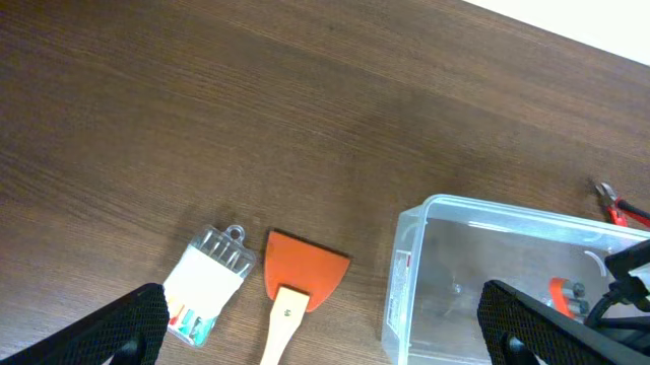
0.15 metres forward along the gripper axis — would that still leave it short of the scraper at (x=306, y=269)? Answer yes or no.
Yes
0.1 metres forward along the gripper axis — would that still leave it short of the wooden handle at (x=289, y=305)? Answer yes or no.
Yes
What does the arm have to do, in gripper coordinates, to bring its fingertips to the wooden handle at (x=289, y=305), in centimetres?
Left 3.9 centimetres; down 20.3 centimetres; forward 19.0 centimetres
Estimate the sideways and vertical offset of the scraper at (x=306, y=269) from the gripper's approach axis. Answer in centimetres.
Left 2.2 centimetres; down 17.7 centimetres
